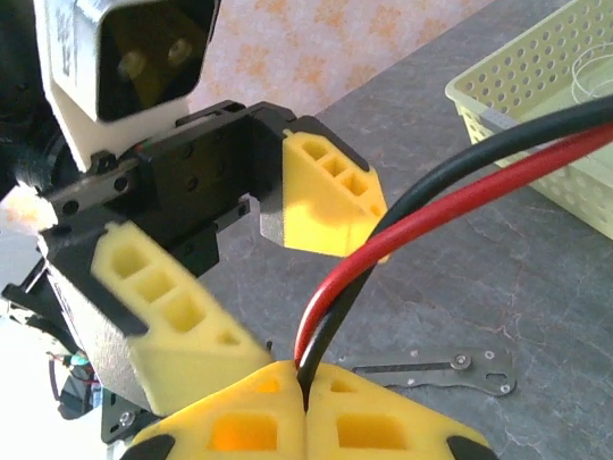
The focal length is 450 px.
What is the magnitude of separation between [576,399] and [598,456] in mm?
33

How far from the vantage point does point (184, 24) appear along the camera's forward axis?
13.6 centimetres

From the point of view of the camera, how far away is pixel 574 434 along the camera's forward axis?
0.27 m

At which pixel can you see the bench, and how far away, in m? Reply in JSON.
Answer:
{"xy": [532, 293], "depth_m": 0.334}

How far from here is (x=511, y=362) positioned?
308mm

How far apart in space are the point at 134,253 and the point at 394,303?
28.8 cm

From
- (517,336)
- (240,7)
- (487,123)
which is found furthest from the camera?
(240,7)

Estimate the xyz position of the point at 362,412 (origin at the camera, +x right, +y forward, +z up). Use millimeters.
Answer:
(9, 72, -30)

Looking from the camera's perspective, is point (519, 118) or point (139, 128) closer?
point (139, 128)

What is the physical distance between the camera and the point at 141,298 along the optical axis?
0.401ft

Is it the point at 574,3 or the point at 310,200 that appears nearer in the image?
the point at 310,200

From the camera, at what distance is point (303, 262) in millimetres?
469

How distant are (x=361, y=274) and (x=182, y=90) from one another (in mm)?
111

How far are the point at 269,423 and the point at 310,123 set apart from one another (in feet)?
0.50

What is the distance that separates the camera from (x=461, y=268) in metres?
0.38

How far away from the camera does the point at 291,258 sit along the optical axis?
48.4cm

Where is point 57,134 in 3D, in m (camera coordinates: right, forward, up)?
(-0.109, 0.192, 0.042)

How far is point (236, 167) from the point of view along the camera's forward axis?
0.656 ft
